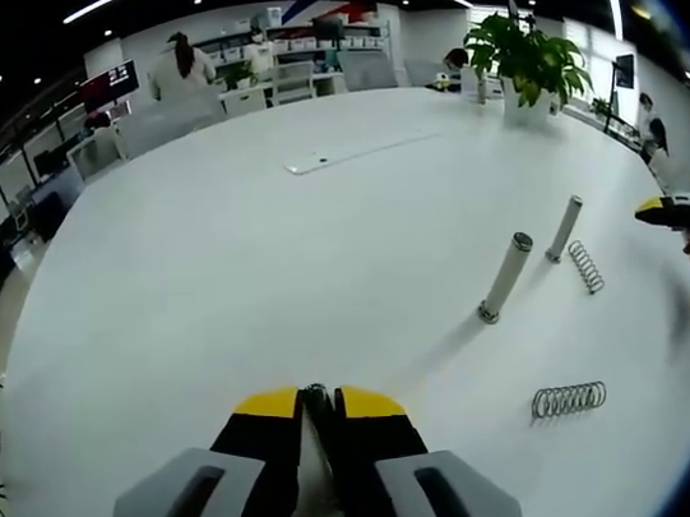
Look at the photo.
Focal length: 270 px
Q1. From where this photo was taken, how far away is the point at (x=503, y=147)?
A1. Approximately 391 millimeters.

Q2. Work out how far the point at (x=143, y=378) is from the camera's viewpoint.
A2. Approximately 122 millimeters.

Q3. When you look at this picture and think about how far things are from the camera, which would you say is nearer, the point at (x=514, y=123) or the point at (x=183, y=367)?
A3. The point at (x=183, y=367).

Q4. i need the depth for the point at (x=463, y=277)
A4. Approximately 175 millimeters.

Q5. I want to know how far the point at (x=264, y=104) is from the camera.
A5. Approximately 2239 millimeters.

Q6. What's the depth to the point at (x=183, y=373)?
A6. Approximately 129 millimeters.

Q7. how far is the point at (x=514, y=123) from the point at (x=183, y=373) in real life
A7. Approximately 848 millimeters.

